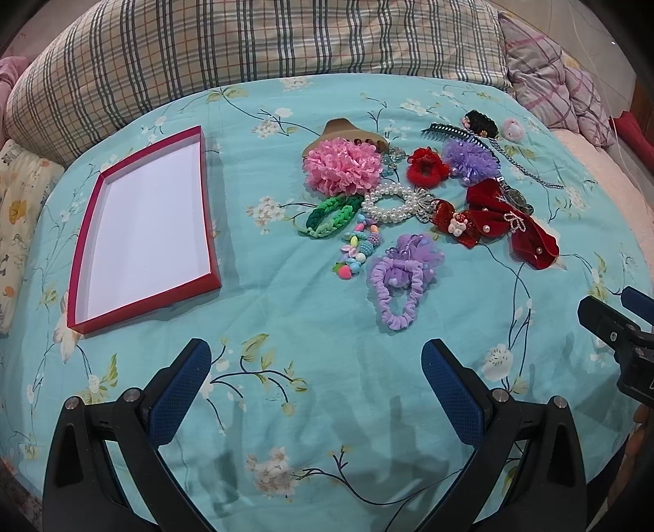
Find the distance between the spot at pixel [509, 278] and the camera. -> The spot at pixel [509, 278] sits about 17.7 cm away.
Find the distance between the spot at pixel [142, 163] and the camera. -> Roughly 32.8 cm from the viewpoint.
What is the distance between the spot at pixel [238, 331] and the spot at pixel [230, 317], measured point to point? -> About 1.7 cm apart.
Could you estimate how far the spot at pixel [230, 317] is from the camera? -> It's roughly 21.1 cm from the lens.
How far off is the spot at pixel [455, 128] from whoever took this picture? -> Depth: 29.5 cm.
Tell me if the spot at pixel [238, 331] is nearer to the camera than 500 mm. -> yes
